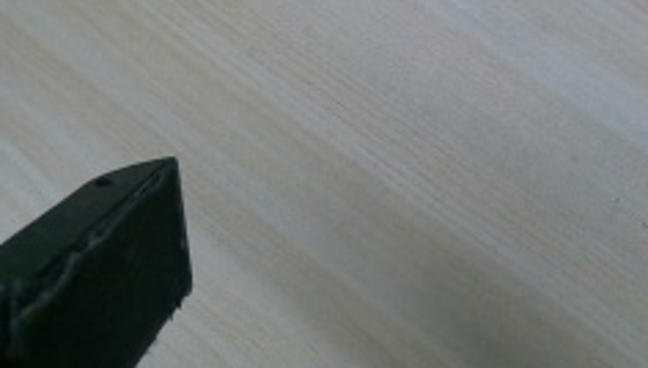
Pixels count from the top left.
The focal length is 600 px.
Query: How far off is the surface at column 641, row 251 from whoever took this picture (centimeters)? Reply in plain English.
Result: From where the picture was taken, the surface at column 641, row 251 is about 15 centimeters away.
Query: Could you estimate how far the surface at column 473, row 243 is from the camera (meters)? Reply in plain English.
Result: The camera sees the surface at column 473, row 243 at a depth of 0.16 meters.
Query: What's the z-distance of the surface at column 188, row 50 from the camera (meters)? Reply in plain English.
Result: From the viewpoint of this photo, the surface at column 188, row 50 is 0.19 meters away.
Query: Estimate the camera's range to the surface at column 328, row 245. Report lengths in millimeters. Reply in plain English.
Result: The surface at column 328, row 245 lies at roughly 169 millimeters from the camera.
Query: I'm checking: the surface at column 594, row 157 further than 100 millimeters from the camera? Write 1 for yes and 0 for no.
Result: 1
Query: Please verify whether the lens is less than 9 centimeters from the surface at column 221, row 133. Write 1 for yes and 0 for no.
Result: 0
